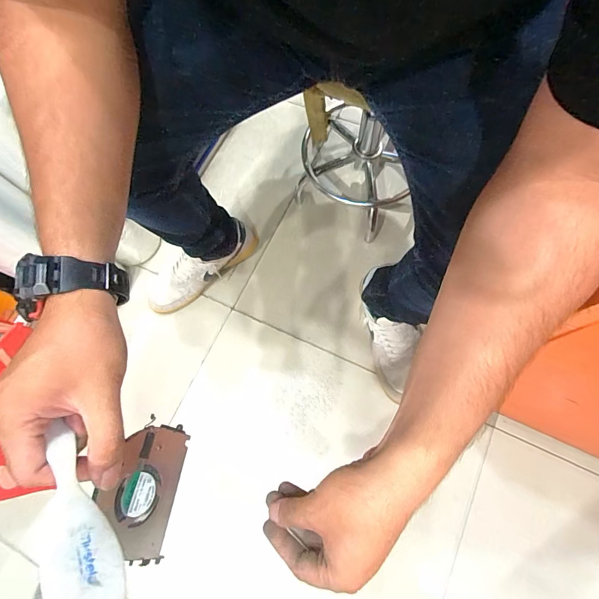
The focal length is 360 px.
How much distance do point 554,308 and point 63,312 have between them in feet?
1.02

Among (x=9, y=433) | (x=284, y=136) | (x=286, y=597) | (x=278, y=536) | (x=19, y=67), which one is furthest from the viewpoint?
(x=284, y=136)

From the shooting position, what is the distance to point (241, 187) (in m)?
0.94

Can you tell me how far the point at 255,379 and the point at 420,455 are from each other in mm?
583

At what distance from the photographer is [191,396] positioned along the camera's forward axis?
767 mm

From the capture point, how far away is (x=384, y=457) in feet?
0.79

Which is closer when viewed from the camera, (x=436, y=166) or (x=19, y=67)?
(x=19, y=67)

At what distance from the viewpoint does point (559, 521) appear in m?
0.69

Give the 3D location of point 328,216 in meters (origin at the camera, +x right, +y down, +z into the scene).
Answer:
(0.073, -0.209, 0.903)

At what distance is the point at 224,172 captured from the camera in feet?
3.09

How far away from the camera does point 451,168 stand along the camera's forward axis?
0.34m

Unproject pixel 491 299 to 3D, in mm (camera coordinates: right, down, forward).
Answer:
(123, 0, 231)

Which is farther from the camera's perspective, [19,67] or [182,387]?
[182,387]

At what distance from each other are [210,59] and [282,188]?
0.56 metres

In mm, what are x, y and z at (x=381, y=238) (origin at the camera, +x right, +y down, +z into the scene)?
(198, -147, 873)

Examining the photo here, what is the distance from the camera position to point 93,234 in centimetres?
25.7

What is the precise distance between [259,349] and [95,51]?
614 mm

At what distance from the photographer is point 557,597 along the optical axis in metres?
0.65

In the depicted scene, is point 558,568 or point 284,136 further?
point 284,136

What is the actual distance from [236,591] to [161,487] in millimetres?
647

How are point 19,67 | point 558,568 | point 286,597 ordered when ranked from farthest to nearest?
point 286,597 > point 558,568 > point 19,67

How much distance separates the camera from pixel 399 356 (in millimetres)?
715

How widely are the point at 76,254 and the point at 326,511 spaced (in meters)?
0.25
